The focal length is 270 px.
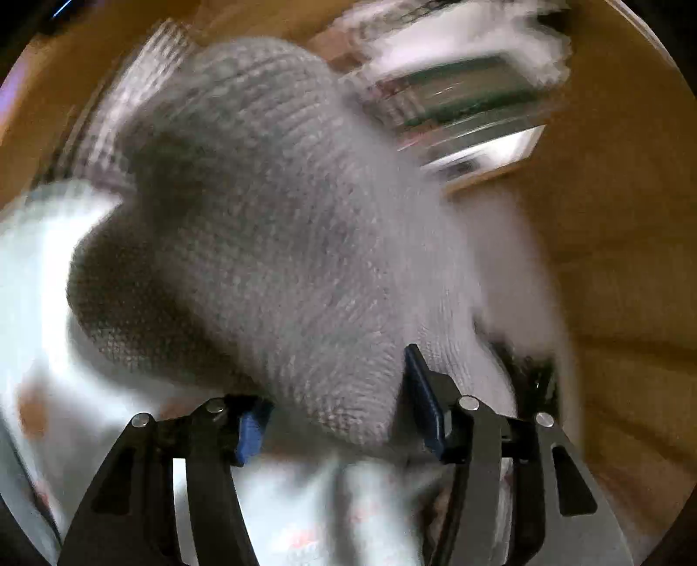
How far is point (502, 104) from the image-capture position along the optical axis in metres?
1.513

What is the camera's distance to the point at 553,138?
27.79 inches

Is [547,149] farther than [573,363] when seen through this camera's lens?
No

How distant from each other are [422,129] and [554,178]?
121.0 centimetres

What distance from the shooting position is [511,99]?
57.93 inches

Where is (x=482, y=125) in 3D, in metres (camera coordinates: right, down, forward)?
(0.991, -1.207, 1.523)

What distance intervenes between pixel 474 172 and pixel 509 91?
118.4 cm

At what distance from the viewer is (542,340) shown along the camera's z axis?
1108 mm

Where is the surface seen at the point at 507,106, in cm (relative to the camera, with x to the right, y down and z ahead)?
(129.6, -148.5, 150.5)

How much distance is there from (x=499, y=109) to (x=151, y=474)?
2.455 metres

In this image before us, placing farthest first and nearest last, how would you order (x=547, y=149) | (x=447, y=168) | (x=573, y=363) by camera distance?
(x=447, y=168), (x=573, y=363), (x=547, y=149)

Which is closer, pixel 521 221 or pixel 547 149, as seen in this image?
pixel 547 149

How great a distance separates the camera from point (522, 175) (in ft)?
3.591

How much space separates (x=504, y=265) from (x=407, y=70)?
5.702 feet

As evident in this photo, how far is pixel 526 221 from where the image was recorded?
1213 millimetres

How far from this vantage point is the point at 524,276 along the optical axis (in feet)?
3.893

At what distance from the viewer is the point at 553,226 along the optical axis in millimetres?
1008
